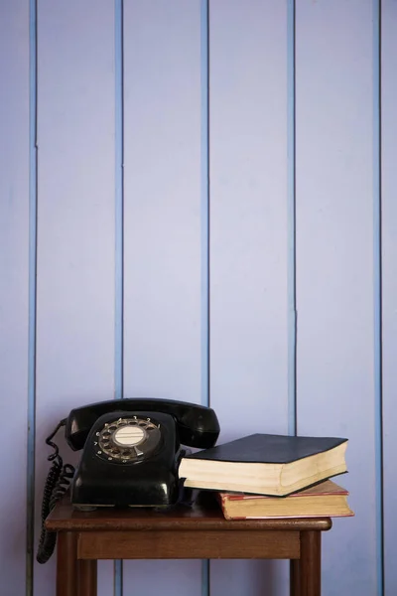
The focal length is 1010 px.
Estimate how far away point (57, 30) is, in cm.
186.8
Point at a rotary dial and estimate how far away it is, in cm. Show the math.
Location: (127, 439)
Endpoints: (95, 445), (159, 432)
Apparent size = sqrt((159 - 95)**2 + (445 - 432)**2) = 65 px
True size ~ 9.9 cm
Distance = focal length * true size / apparent size = 1010 * 9.9 / 65 = 153.8 cm
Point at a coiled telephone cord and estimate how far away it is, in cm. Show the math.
Location: (53, 497)
Endpoints: (42, 563), (64, 420)
Apparent size = sqrt((64 - 42)**2 + (563 - 420)**2) = 145 px
True size ~ 24.0 cm
Distance = focal length * true size / apparent size = 1010 * 24.0 / 145 = 167.2 cm
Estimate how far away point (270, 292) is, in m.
1.86
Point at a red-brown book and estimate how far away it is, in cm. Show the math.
Location: (289, 505)
Endpoints: (221, 508), (346, 501)
Apparent size = sqrt((346 - 221)**2 + (508 - 501)**2) = 125 px
True size ~ 17.9 cm
Distance = focal length * true size / apparent size = 1010 * 17.9 / 125 = 144.6 cm
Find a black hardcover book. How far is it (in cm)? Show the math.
Location: (266, 464)
Endpoints: (179, 472), (343, 456)
Apparent size = sqrt((343 - 179)**2 + (472 - 456)**2) = 165 px
True size ~ 23.9 cm
Distance = focal length * true size / apparent size = 1010 * 23.9 / 165 = 146.3 cm
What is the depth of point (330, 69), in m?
1.89
